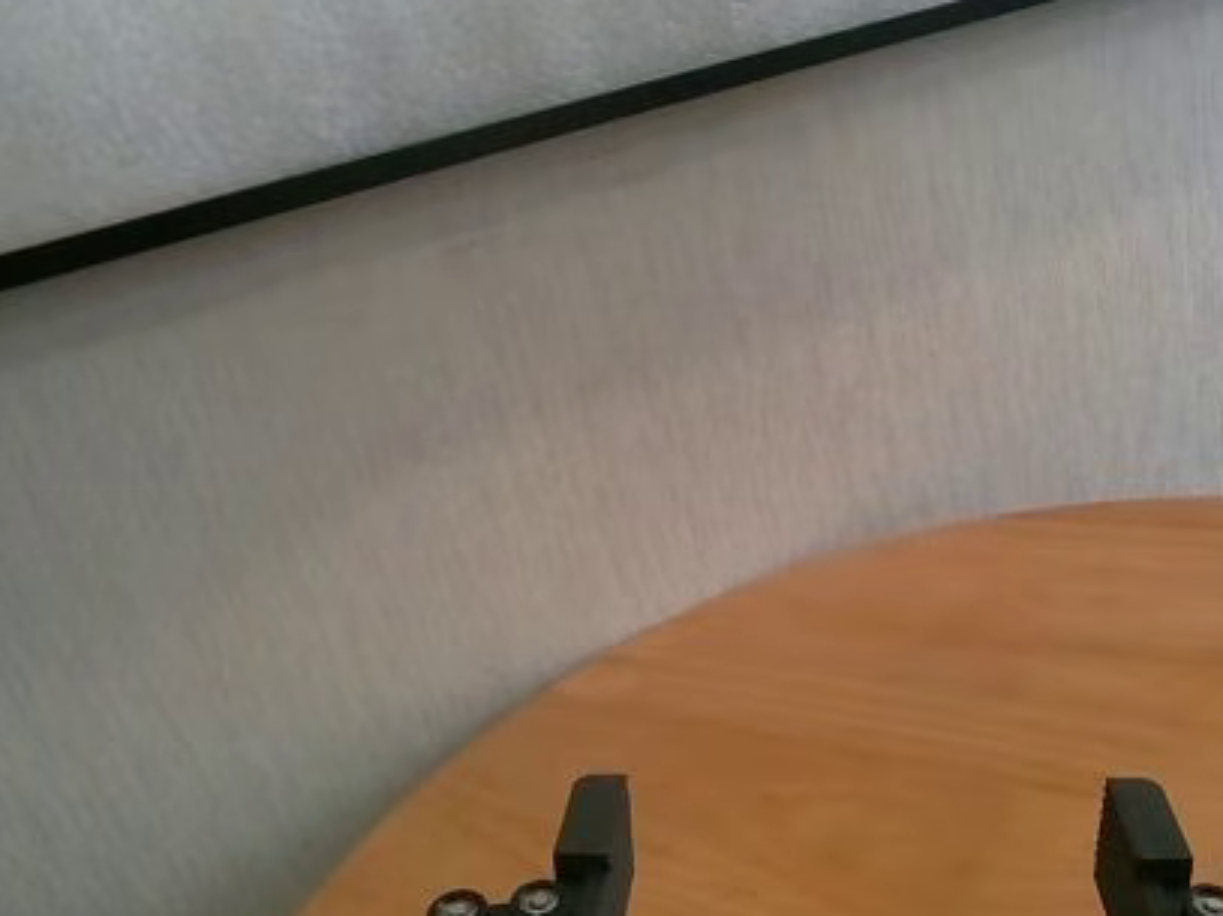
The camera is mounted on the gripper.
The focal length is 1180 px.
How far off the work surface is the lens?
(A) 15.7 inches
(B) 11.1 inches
B
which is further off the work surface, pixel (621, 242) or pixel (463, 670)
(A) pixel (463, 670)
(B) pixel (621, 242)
B
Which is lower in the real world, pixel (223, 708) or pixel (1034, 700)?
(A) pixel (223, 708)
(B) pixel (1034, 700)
B
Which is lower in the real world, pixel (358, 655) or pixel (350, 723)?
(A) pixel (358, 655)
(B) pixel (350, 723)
B
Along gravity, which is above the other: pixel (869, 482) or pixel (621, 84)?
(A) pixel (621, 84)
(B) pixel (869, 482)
A
